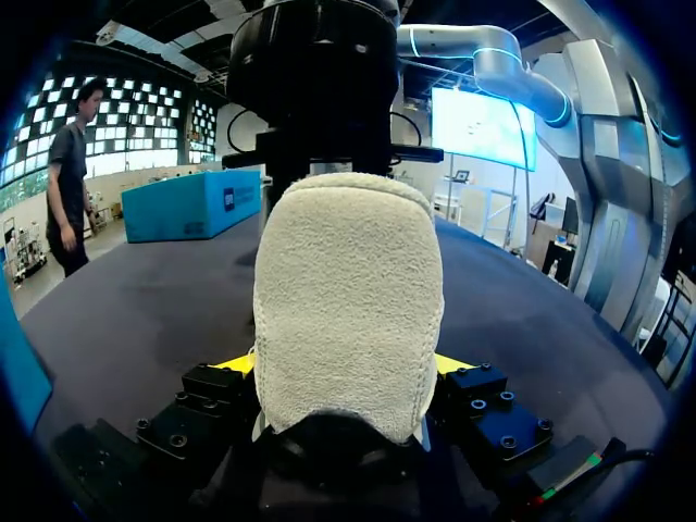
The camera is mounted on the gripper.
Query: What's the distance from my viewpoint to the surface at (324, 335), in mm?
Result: 70 mm from the camera.
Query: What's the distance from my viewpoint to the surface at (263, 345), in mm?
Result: 73 mm from the camera.
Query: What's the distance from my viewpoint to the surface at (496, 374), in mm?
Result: 72 mm from the camera.
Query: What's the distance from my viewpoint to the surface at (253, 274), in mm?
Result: 276 mm from the camera.
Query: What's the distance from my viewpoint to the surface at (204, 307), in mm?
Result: 198 mm from the camera.
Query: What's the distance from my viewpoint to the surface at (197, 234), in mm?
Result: 409 mm from the camera.
